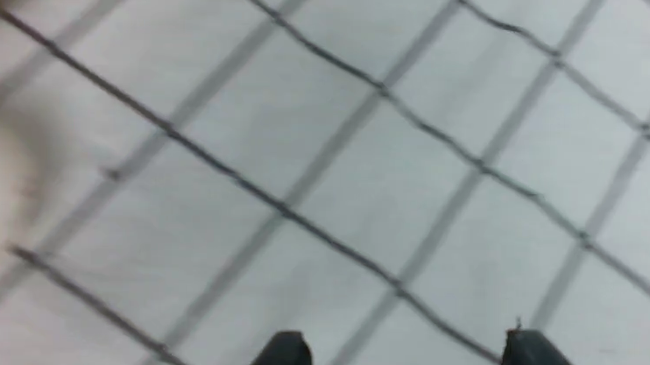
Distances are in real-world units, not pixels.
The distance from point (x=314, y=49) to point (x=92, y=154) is 6.9cm.
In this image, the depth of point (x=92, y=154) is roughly 20.8cm.
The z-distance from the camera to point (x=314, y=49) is 23.3cm.
